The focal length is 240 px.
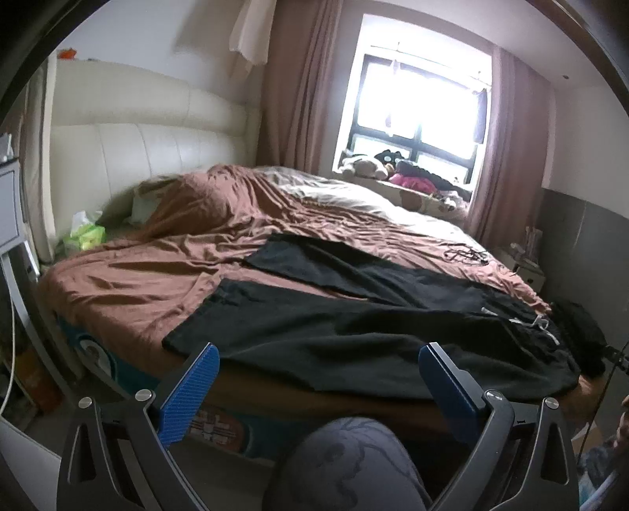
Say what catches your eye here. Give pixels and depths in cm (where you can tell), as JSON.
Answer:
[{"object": "knee", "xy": [353, 464]}, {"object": "white drawstring", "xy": [540, 322]}, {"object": "headboard", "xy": [131, 149], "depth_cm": 61.2}]

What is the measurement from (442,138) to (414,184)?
104.8cm

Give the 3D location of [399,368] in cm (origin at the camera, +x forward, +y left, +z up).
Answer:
(33.1, -12.6, -14.8)

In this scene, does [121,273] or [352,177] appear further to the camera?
[352,177]

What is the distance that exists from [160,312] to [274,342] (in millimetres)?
207

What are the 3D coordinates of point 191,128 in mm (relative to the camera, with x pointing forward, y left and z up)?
(980, 652, 747)

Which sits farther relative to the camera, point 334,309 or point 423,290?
point 423,290

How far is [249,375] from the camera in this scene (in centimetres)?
28.3

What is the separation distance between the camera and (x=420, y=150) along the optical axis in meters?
2.28

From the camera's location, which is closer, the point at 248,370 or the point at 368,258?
the point at 248,370

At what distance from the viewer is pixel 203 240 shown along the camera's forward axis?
642mm

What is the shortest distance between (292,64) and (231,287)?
1.86m

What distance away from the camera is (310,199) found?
120.0 cm

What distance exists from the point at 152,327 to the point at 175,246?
0.34 meters

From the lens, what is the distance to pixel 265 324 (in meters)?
0.38

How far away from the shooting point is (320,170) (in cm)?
176.1

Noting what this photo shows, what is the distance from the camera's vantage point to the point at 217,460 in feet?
1.17

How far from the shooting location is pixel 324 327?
0.40 m
